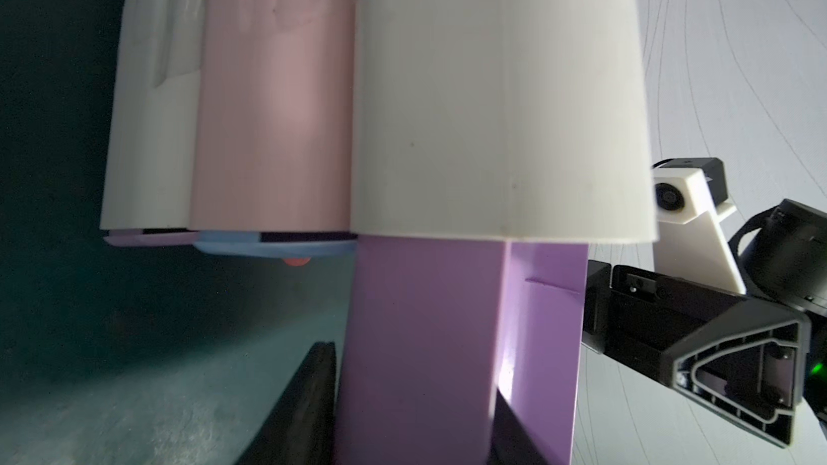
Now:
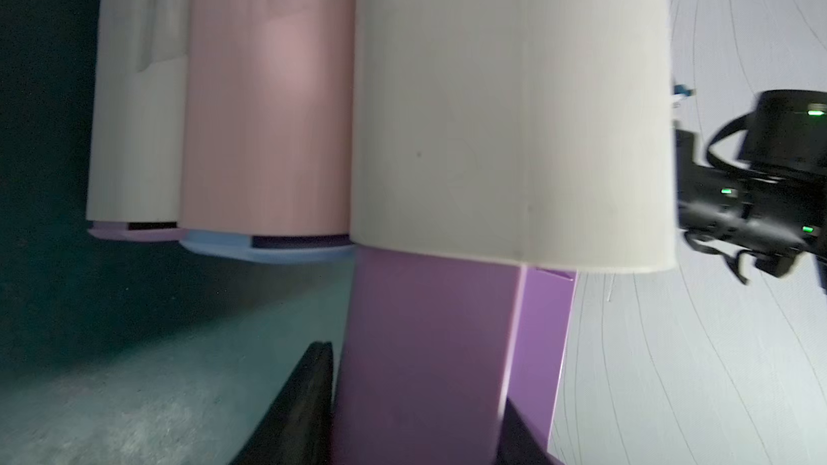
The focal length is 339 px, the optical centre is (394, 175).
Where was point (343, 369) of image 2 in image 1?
on the gripper
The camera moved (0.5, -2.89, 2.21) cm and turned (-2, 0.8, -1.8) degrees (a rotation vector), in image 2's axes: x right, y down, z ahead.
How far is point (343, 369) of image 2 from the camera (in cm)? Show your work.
In image 1: it moves with the camera, so can't triangulate
Depth by eye ≈ 7.5 cm
